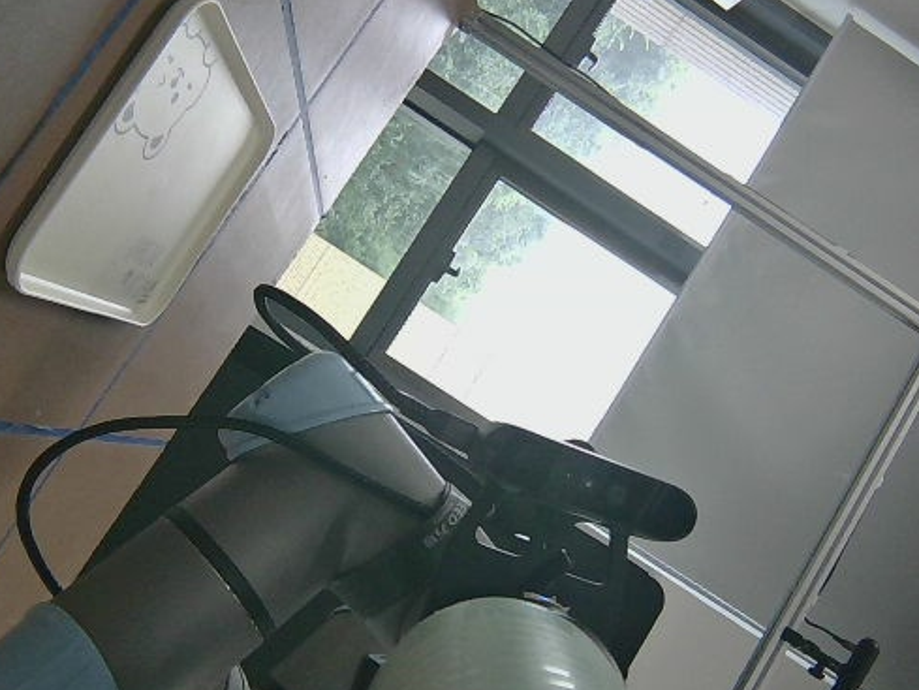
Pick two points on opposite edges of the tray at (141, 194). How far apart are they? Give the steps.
Actual size ≈ 22.4 cm
Edge pixels: (68, 303), (240, 50)
Size in pixels = √((240 − 68)² + (303 − 50)²) = 306 px
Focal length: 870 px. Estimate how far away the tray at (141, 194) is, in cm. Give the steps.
Depth = focal length × actual size / size in pixels = 870 × 22.4 / 306 = 63.7 cm
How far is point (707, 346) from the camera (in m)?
2.61
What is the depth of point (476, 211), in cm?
284.1
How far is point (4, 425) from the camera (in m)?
0.68
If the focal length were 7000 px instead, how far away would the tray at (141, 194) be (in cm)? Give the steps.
Depth = focal length × actual size / size in pixels = 7000 × 22.4 / 306 = 512.4 cm
